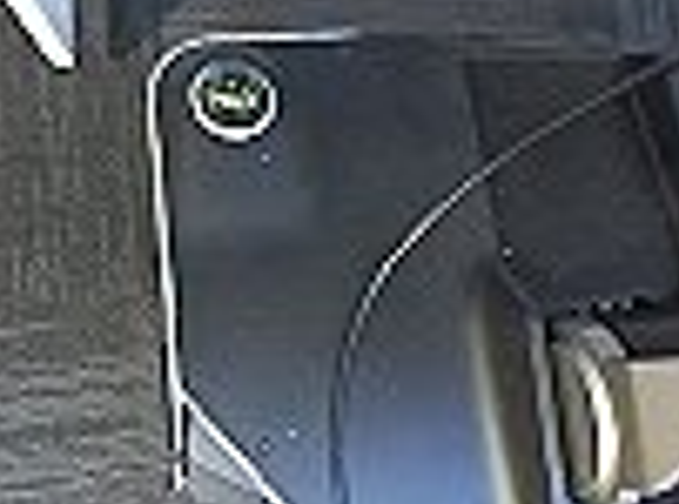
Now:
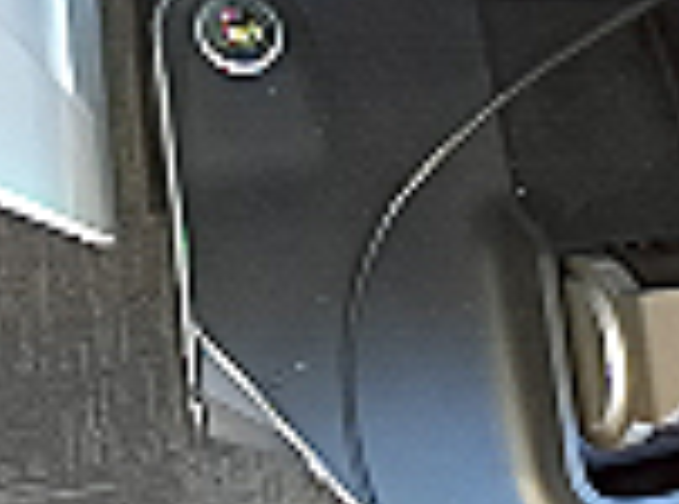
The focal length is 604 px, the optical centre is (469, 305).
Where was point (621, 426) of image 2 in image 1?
[610, 493]
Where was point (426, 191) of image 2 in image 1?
[418, 252]
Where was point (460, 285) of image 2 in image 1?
[449, 347]
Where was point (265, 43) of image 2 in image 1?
[258, 110]
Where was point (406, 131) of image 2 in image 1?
[396, 195]
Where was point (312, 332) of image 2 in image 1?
[301, 396]
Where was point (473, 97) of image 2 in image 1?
[462, 164]
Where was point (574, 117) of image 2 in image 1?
[559, 180]
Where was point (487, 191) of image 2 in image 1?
[475, 252]
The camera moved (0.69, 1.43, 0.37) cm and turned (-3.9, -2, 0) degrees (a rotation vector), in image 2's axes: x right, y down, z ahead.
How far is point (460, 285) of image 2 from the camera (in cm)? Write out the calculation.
Same point in image 1: (449, 347)
Lens distortion: small
With the camera's turn undone = (449, 347) rotated by (3.9, 2, 0) degrees = (470, 306)
Shift in y = 306 − 285 = 21 px
Pixels from centre = 306 − 305 = 1 px
Depth = (focal length × move down − pixels from centre × move ahead) / shift = (604 × 1.43 − 1 × 0.37) / 21 = (863.72 − 0.37) / 21 = 863.35 / 21 = 41.1 cm
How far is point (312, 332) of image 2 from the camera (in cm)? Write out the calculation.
Same point in image 1: (301, 396)
Lens distortion: small
With the camera's turn undone = (301, 396) rotated by (3.9, 2, 0) degrees = (325, 354)
Shift in y = 354 − 332 = 22 px
Pixels from centre = 354 − 305 = 49 px
Depth = (focal length × move down − pixels from centre × move ahead) / shift = (604 × 1.43 − 49 × 0.37) / 22 = (863.72 − 18.13) / 22 = 845.59 / 22 = 38.4 cm
